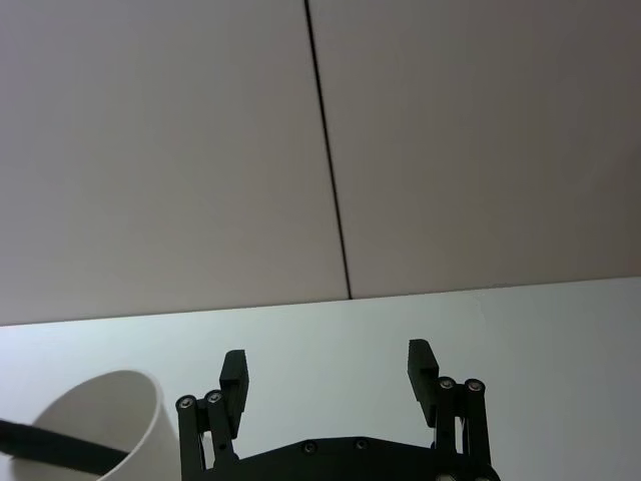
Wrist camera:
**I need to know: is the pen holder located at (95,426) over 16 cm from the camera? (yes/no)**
yes

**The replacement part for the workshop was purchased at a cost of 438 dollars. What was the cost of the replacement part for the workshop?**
The replacement part cost 438 dollars.

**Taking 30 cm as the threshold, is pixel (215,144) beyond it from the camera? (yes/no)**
yes

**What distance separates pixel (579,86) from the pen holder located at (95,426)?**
47.1 cm

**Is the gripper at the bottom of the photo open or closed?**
It is open.

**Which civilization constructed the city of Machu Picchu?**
Machu Picchu was constructed by the Inca civilization.

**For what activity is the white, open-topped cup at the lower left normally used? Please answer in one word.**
Drinking

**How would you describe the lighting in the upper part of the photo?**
Dim and uneven

